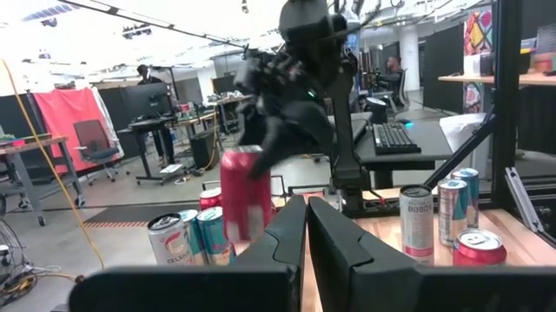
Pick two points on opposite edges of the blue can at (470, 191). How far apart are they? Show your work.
Physical size ~ 11.4 cm
Opposite edges: (463, 168), (478, 217)
Size in pixels = sqrt((478 - 463)**2 + (217 - 168)**2) = 51 px
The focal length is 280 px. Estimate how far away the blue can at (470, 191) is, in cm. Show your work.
Depth = focal length * physical size / size in pixels = 280 * 11.4 / 51 = 62.6 cm
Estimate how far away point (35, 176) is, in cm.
379.0
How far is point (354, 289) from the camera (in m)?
0.057
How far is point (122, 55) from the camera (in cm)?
511.5
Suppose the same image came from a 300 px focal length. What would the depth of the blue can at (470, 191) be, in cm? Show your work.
Depth = focal length * physical size / size in pixels = 300 * 11.4 / 51 = 67.1 cm
